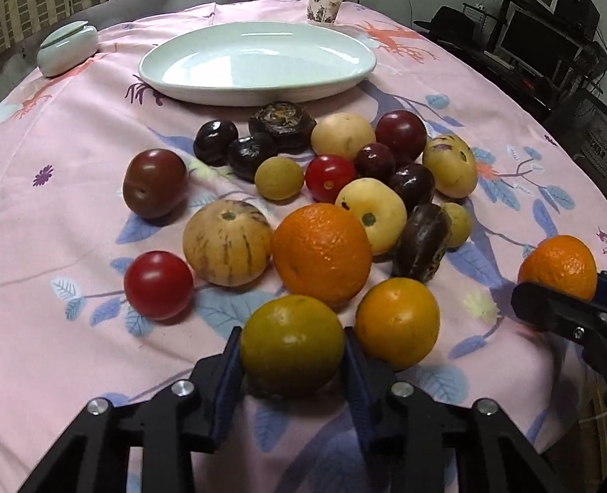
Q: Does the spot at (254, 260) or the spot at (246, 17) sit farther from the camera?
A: The spot at (246, 17).
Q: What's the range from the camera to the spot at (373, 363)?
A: Roughly 9.2 cm.
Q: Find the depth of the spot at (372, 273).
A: Roughly 14.7 cm.
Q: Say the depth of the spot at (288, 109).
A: Roughly 19.4 cm.
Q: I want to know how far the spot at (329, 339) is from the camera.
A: Roughly 9.6 cm.
